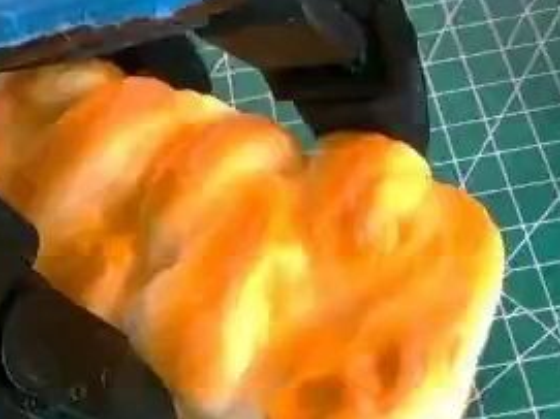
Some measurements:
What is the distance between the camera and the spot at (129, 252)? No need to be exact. 5 in
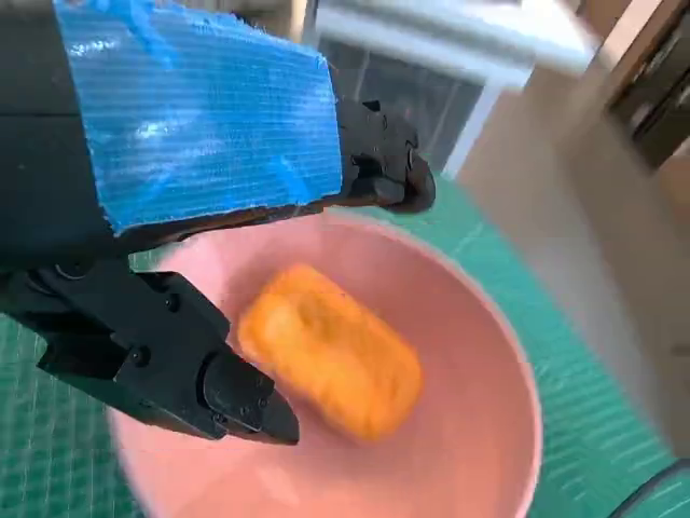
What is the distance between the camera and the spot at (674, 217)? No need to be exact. 95 in
